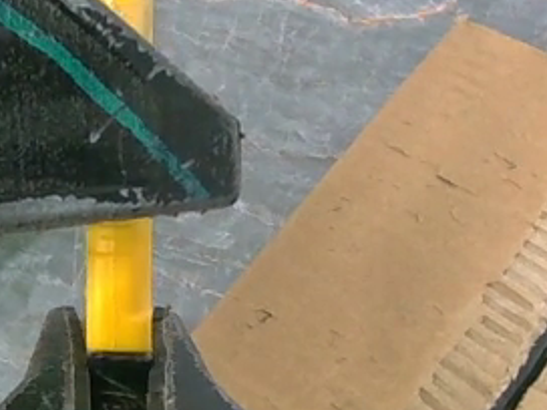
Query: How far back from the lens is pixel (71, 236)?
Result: Depth: 50.2 cm.
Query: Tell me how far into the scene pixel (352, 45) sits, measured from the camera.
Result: 56.8 cm.
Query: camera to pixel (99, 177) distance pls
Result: It's about 9.8 cm away.
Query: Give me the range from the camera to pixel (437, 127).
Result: 30.8 cm, roughly.
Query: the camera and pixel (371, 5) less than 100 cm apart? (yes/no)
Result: Yes.
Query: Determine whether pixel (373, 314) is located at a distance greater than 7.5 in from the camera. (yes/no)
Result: Yes.
